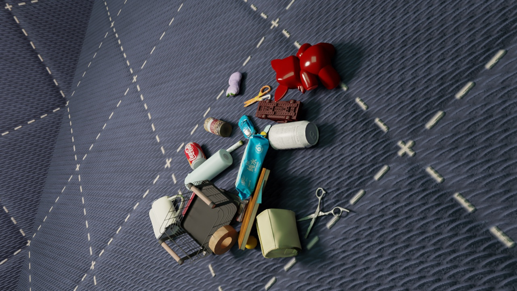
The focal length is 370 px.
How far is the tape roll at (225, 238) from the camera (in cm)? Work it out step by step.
Edges: (211, 250), (234, 228)
Real size across the view: about 9.8 cm
Size in pixels = sqrt((234 - 211)^2 + (250 - 228)^2) = 32 px
Depth = focal length * real size / size in pixels = 370 * 9.8 / 32 = 113.3 cm
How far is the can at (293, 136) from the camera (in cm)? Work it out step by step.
Edges: (268, 138), (318, 132)
Real size across the view: about 15.0 cm
Size in pixels = sqrt((318 - 268)^2 + (138 - 132)^2) = 50 px
Depth = focal length * real size / size in pixels = 370 * 15.0 / 50 = 111.0 cm
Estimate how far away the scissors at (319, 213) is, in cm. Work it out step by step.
Edges: (304, 238), (350, 210)
Real size across the view: about 14.2 cm
Size in pixels = sqrt((350 - 304)^2 + (238 - 210)^2) = 54 px
Depth = focal length * real size / size in pixels = 370 * 14.2 / 54 = 97.3 cm
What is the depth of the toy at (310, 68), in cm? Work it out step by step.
Edges: (271, 66), (335, 52)
Real size across the view: about 19.5 cm
Size in pixels = sqrt((335 - 271)^2 + (66 - 52)^2) = 66 px
Depth = focal length * real size / size in pixels = 370 * 19.5 / 66 = 109.3 cm
